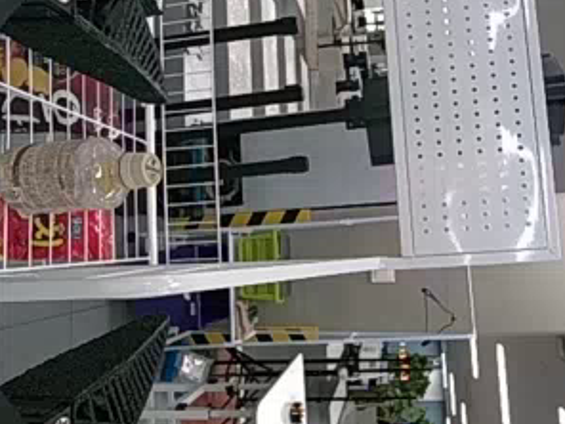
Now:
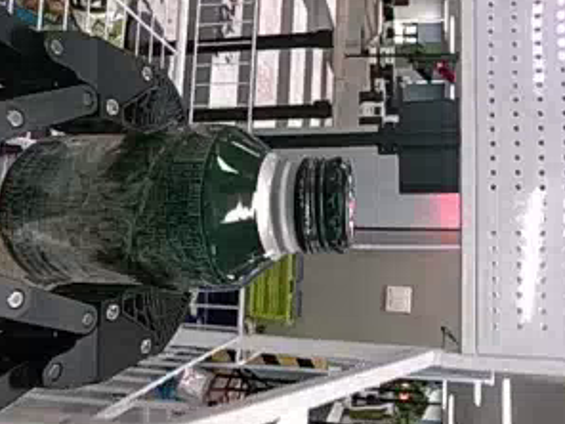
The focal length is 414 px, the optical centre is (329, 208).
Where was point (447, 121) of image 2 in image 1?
hidden
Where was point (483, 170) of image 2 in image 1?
[409, 119]
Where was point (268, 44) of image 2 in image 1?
[237, 35]
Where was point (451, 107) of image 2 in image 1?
hidden
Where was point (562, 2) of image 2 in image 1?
out of view
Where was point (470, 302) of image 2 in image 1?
[405, 225]
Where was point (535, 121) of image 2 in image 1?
[448, 74]
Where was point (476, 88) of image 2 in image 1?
[399, 51]
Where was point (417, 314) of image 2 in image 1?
[401, 283]
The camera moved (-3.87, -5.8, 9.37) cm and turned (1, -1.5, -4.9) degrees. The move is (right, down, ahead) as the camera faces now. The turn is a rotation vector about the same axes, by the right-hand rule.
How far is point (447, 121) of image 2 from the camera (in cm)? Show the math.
Match in image 1: hidden, so can't triangulate
Estimated depth ≈ 139.7 cm
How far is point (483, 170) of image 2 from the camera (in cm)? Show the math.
Match in image 1: (409, 119)
Lens distortion: small
Corrected for the turn = (409, 119) rotated by (-1, 1.5, 4.9) degrees = (427, 134)
Disparity in x = 427 - 483 = -56 px
Pixels from centre = 427 - 329 = 98 px
Depth = (focal length × move right - pixels from centre × move ahead) / disparity = (414 × (-3.87) - 98 × 9.37) / (-56) = (-1602.18 - 918.26) / (-56) = -2520.44 / (-56) = 45.0 cm
